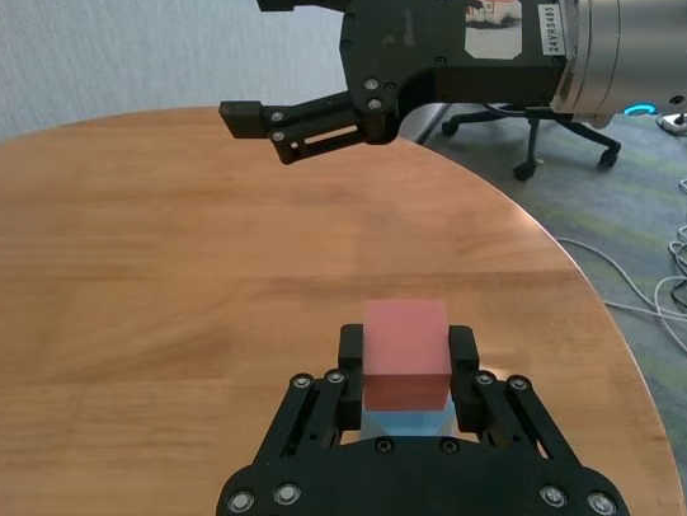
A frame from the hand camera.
1. Is the pink block's width under 1.5 cm?
Nope.
